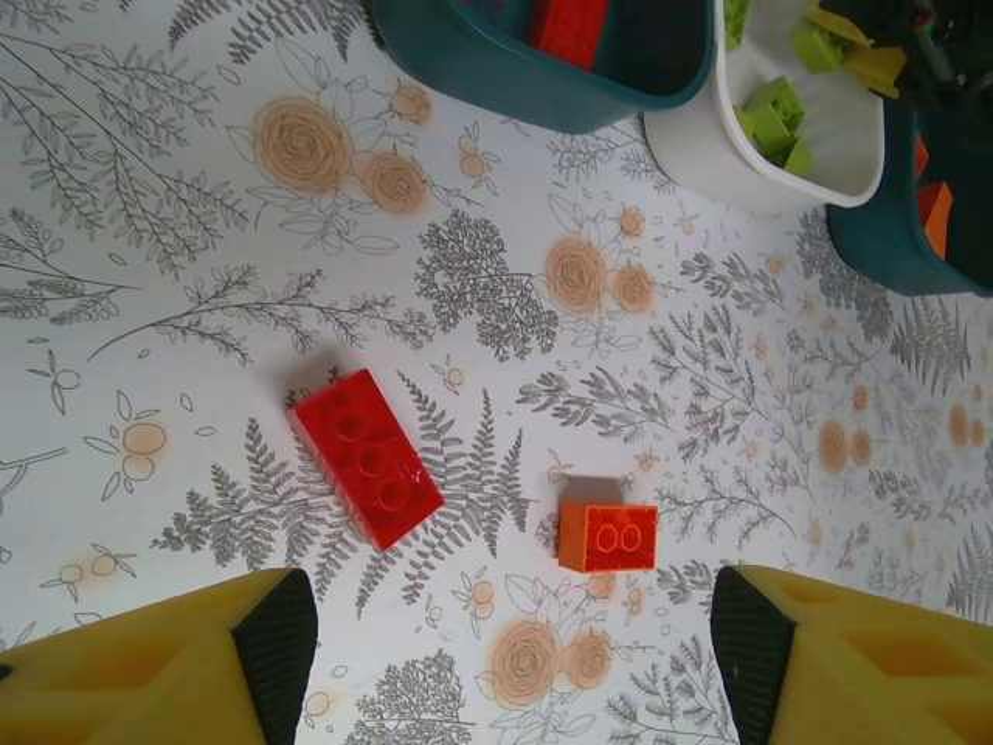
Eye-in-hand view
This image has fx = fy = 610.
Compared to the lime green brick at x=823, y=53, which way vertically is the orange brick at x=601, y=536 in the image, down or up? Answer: down
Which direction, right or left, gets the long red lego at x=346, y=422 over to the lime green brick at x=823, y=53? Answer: right
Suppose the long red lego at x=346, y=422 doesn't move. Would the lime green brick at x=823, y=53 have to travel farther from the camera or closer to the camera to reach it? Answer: closer
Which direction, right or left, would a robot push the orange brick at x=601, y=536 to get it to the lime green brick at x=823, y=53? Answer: right
